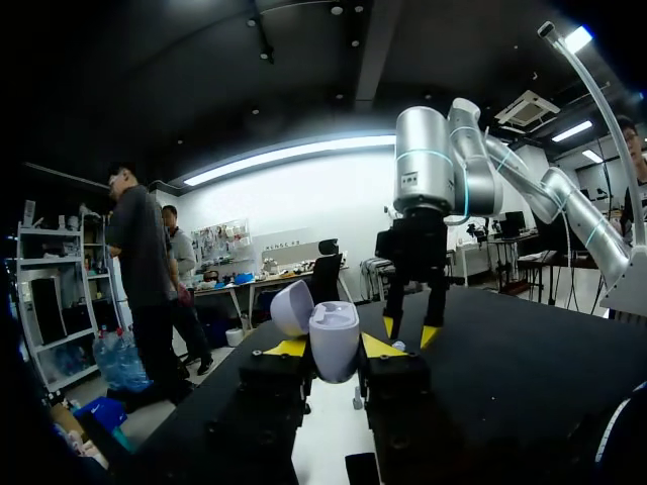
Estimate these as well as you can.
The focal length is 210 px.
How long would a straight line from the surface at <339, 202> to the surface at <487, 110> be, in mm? 3490 millimetres
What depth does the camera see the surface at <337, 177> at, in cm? 319.7 centimetres
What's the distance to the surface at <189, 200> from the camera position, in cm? 311.2 centimetres
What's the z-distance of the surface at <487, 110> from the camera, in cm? 259.8 centimetres
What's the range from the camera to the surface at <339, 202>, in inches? 124.9 inches
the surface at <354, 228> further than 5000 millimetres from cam no
